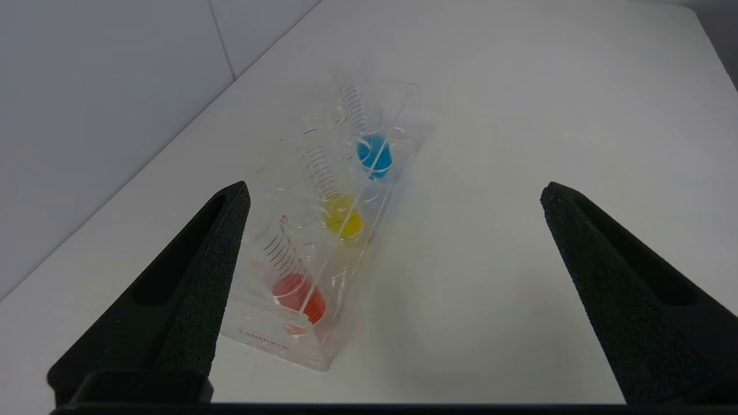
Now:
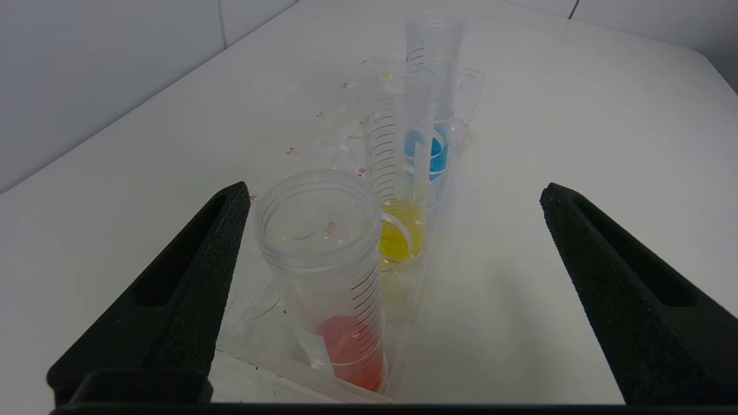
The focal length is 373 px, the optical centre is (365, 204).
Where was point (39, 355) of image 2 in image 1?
hidden
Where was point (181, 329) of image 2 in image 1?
on the gripper
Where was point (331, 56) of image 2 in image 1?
[318, 72]
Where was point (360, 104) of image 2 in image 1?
[339, 113]
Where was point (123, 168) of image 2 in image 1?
[162, 187]
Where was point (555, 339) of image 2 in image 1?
[470, 287]
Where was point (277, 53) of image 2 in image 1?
[273, 76]
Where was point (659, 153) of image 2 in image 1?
[608, 124]
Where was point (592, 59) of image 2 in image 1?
[566, 36]
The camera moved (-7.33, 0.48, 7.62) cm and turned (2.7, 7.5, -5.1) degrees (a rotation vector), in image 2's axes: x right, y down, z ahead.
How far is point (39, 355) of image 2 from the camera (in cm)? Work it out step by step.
Match in image 1: hidden, so can't triangulate
Estimated depth ≈ 17.2 cm
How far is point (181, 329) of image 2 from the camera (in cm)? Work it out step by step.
Match in image 1: it moves with the camera, so can't triangulate
Estimated depth ≈ 7.3 cm
